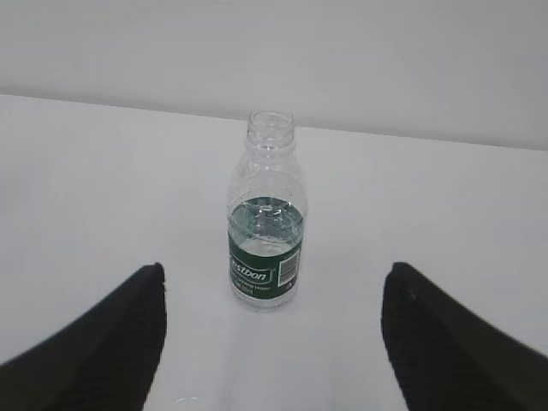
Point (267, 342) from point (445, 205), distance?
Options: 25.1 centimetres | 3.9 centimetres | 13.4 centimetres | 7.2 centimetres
25.1 centimetres
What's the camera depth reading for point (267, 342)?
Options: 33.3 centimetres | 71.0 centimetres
33.3 centimetres
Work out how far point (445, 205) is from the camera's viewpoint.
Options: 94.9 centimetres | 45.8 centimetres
45.8 centimetres
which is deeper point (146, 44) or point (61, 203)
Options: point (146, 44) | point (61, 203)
point (146, 44)
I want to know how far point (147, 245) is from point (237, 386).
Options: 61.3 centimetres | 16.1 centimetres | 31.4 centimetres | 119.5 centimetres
16.1 centimetres
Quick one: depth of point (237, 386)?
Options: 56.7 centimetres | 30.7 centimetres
30.7 centimetres
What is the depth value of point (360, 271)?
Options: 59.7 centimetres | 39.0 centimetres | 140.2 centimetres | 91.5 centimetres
39.0 centimetres
